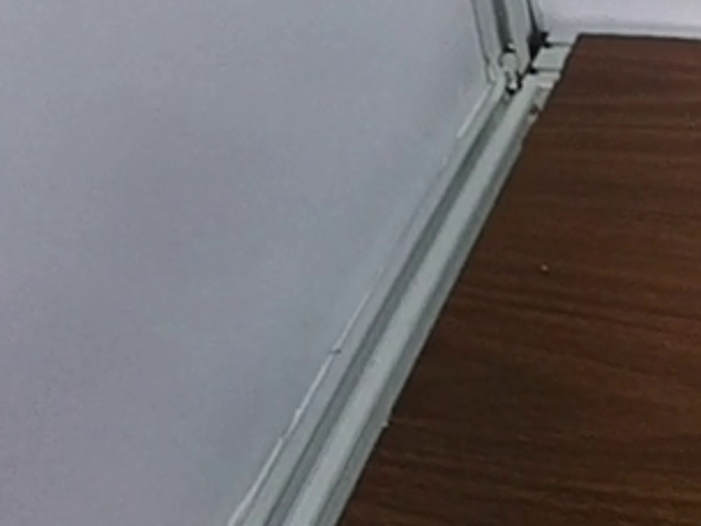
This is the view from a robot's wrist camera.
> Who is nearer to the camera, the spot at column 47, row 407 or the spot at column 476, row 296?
spot at column 47, row 407
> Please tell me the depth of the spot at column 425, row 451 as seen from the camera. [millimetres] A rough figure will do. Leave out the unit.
263
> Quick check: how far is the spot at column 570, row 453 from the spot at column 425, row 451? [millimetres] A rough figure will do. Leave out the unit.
50
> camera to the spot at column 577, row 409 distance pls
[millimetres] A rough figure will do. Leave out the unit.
255
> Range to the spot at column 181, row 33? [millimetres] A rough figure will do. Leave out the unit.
256
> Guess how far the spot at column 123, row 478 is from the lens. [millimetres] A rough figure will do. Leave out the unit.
248
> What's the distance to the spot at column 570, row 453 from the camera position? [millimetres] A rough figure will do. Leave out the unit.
244
